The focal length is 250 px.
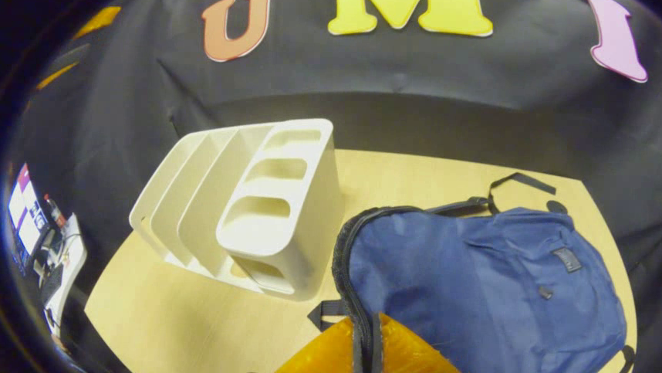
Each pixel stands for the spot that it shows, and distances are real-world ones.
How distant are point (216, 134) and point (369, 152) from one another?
1.358 feet

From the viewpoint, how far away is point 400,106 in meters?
0.569

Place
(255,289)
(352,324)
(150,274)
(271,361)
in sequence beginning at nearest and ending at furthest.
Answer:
1. (352,324)
2. (271,361)
3. (255,289)
4. (150,274)

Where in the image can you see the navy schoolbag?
(494, 291)

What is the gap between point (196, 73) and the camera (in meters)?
0.654

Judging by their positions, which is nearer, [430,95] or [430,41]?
[430,41]

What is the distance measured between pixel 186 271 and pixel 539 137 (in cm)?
88.5

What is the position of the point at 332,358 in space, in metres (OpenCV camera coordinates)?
(-0.002, 0.080, 0.083)

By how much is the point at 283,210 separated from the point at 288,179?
0.063 meters

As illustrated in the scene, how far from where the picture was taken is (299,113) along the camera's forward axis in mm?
705

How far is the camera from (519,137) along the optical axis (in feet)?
1.579

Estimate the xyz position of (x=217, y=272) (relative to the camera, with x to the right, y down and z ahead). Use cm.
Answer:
(-22.8, 17.7, 43.9)

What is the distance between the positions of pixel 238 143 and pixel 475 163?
57.2 centimetres

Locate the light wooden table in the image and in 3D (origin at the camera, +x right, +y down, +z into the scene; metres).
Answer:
(170, 330), at (-0.340, 0.294, 0.351)

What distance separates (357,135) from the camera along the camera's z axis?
0.690 metres

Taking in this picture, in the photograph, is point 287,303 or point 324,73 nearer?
point 287,303

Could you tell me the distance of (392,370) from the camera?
72 mm

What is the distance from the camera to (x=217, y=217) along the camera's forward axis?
42.1cm

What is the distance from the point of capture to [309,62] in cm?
59.1

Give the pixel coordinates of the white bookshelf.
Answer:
[255, 206]
